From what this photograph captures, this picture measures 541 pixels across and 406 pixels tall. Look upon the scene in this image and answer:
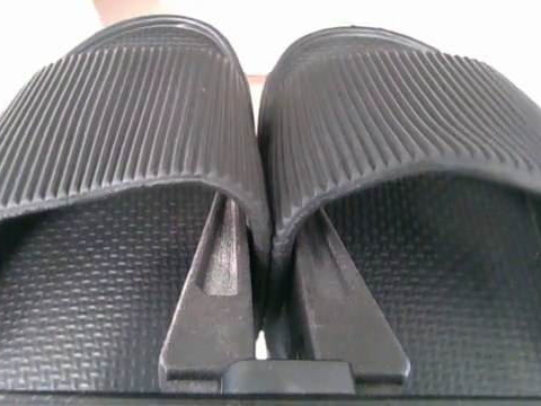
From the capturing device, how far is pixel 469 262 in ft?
0.509

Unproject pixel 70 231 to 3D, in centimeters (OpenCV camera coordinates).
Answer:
(-8.2, 1.2, 14.3)

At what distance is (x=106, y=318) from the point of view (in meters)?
0.129

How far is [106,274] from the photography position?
13.7 centimetres

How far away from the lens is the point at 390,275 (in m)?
0.150

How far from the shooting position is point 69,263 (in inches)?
5.42

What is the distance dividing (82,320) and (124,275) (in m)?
0.021

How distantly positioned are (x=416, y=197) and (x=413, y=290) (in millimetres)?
39

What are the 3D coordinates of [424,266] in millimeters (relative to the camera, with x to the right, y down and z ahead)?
(61, 25, 153)

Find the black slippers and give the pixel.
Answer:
(104, 134)

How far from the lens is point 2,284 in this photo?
0.129 meters

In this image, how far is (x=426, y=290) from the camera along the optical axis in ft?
0.489

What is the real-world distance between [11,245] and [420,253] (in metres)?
0.163

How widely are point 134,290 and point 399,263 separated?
0.104 m

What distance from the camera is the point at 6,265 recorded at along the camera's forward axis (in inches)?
5.19
